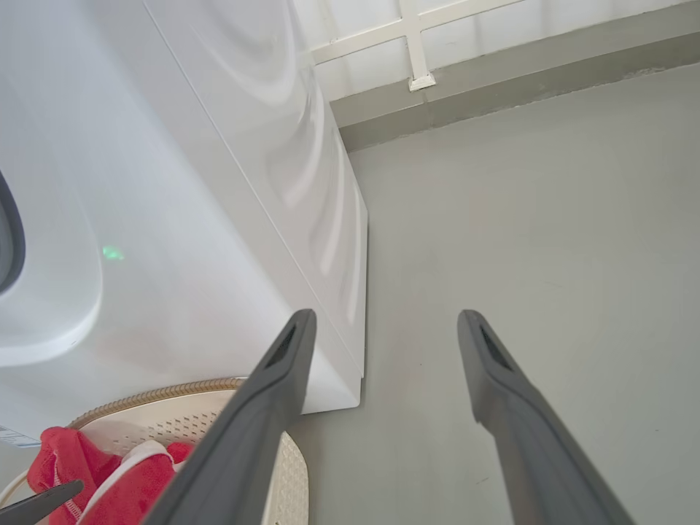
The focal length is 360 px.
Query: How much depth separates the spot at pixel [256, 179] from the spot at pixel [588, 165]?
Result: The spot at pixel [588, 165] sits deeper in the scene than the spot at pixel [256, 179], by 15.0 inches.
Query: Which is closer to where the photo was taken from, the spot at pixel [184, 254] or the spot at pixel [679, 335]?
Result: Between the spot at pixel [184, 254] and the spot at pixel [679, 335], the one closer to the camera is the spot at pixel [184, 254].
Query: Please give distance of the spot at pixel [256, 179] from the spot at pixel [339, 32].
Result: The spot at pixel [256, 179] and the spot at pixel [339, 32] sit about 39.1 inches from each other.
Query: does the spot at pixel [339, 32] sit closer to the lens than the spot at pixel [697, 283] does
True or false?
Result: False.
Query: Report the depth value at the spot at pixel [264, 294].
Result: Seen from the camera, the spot at pixel [264, 294] lies at a depth of 12.2 inches.
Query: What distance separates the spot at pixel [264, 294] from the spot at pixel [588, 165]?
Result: Going straight from the spot at pixel [264, 294] to the spot at pixel [588, 165] covers 27.8 inches.
